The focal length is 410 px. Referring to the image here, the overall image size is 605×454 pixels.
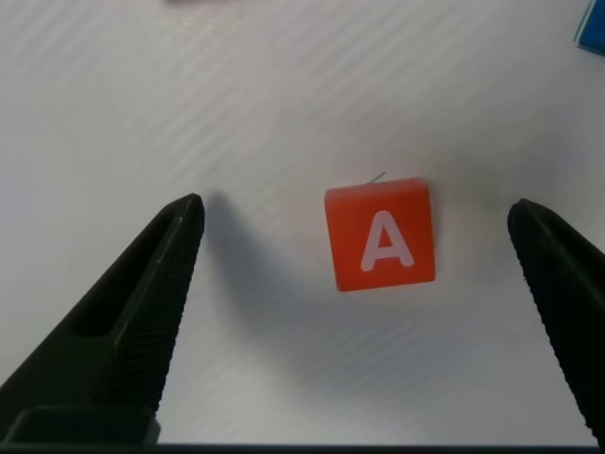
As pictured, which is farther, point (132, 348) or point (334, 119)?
point (334, 119)

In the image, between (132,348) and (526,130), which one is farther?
(526,130)

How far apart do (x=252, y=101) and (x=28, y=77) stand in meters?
0.069

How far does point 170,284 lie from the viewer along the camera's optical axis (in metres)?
0.098

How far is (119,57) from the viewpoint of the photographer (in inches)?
4.84

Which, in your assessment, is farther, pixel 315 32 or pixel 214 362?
pixel 214 362

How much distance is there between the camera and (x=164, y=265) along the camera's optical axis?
0.094 metres

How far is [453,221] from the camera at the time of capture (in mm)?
129

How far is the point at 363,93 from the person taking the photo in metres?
0.120

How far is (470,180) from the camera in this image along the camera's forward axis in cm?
12.5

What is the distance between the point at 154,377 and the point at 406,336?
8.7 cm

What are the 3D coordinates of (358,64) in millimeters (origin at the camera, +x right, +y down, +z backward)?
(17, -47, -118)

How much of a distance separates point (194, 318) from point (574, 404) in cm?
14.3

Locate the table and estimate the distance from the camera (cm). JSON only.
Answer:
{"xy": [77, 101], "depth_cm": 12.8}

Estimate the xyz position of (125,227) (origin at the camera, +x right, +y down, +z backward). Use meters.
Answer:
(-0.059, 0.000, -0.138)

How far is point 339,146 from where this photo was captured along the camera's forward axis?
0.125m

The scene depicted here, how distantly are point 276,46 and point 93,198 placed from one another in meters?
0.077

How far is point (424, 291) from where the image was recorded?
0.137m

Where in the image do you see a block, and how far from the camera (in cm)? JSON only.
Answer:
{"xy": [382, 237], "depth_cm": 11.7}
